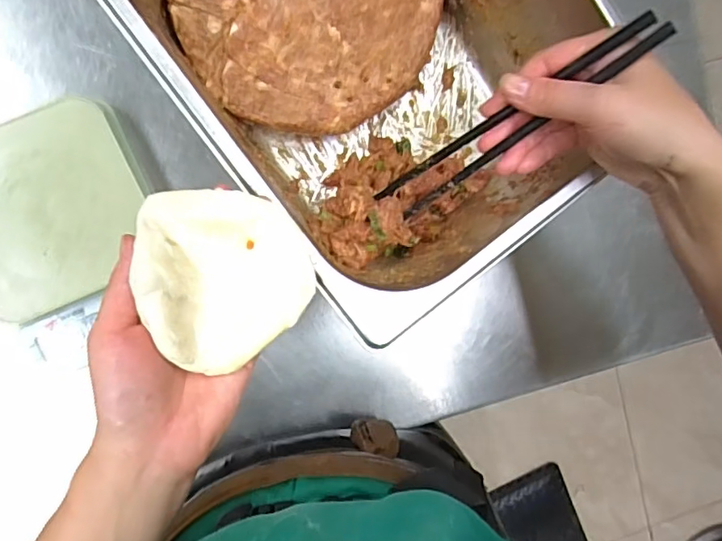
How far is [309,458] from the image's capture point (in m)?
0.383

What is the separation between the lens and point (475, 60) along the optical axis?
49.3cm

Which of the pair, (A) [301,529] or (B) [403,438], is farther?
(B) [403,438]

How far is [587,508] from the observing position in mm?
1569

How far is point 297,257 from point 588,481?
5.074 ft

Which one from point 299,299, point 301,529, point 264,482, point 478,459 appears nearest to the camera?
point 301,529

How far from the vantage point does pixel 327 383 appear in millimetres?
496

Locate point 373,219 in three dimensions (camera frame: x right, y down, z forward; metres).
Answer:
(0.008, -0.034, 0.370)

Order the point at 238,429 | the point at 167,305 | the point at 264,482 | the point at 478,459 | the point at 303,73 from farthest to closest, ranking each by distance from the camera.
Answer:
the point at 478,459, the point at 238,429, the point at 303,73, the point at 264,482, the point at 167,305

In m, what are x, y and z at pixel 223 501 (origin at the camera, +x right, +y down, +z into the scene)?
(-0.090, 0.151, 0.361)

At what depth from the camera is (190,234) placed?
0.303 m

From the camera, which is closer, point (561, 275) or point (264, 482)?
point (264, 482)

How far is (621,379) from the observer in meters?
1.529

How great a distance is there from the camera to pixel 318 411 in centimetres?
49.5

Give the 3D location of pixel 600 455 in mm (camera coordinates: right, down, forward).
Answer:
(675, 520, 1559)

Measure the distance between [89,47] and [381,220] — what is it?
287mm

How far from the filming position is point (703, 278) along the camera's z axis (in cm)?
31.9

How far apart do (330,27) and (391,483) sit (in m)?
0.337

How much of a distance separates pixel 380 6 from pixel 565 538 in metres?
1.525

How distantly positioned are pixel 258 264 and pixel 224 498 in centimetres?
16.4

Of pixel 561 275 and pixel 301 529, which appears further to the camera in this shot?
pixel 561 275

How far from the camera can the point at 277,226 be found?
1.038ft

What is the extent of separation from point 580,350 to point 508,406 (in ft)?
3.247
